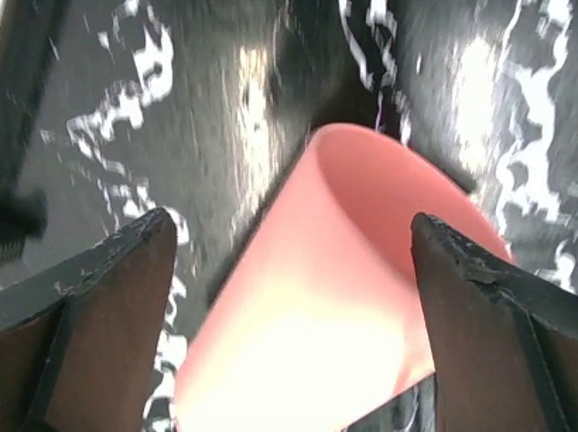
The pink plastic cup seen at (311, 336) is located 3.1cm from the end effector's fingertips.
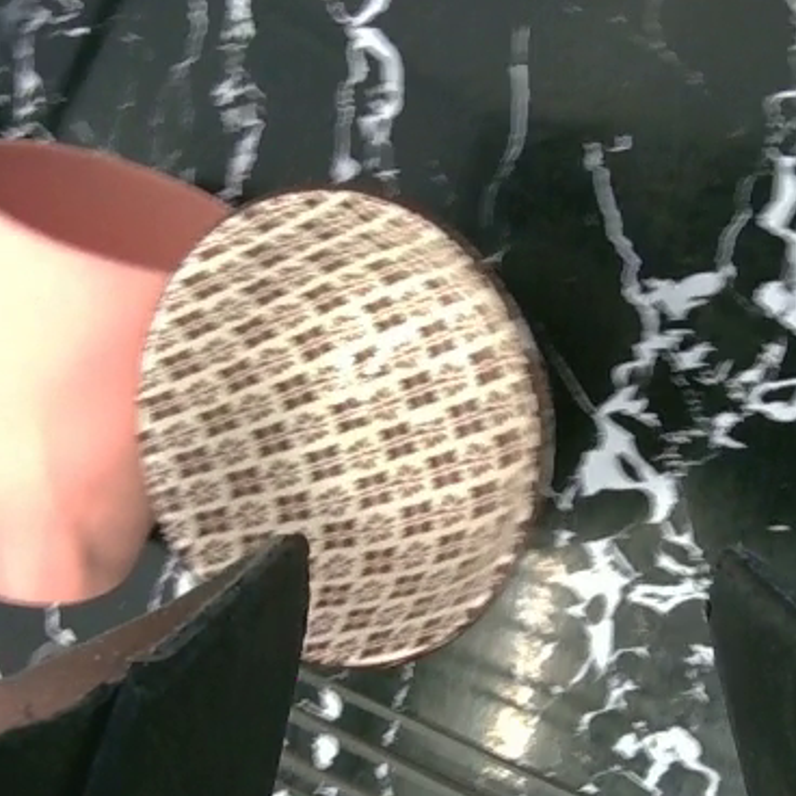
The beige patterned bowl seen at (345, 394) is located 12.2cm from the end effector's fingertips.
